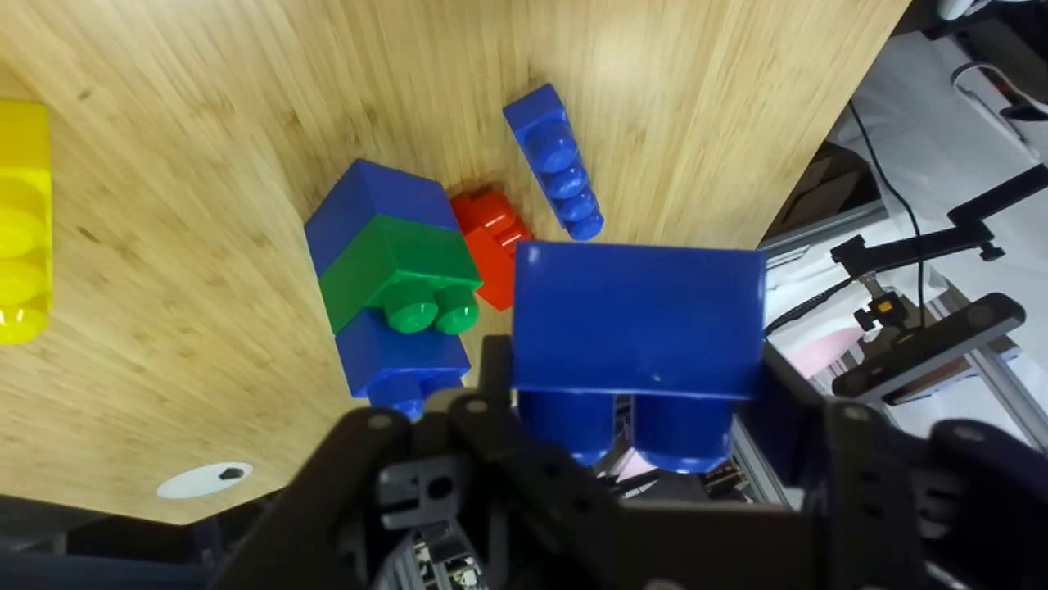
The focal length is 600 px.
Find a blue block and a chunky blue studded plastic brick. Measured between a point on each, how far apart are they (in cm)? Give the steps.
Blue block: pixel (377, 189), depth: about 32.6 cm
Chunky blue studded plastic brick: pixel (398, 365), depth: about 31.2 cm
Gap across the image: about 9.5 cm
Depth gap = 32.6 - 31.2 = 1.4 cm
Straight-line distance = sqrt(gap across the image^2 + depth gap^2) = sqrt(9.5^2 + 1.4^2) = 9.6 cm
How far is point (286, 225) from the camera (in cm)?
35.5
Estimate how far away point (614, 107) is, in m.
0.373
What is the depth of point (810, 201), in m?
1.312
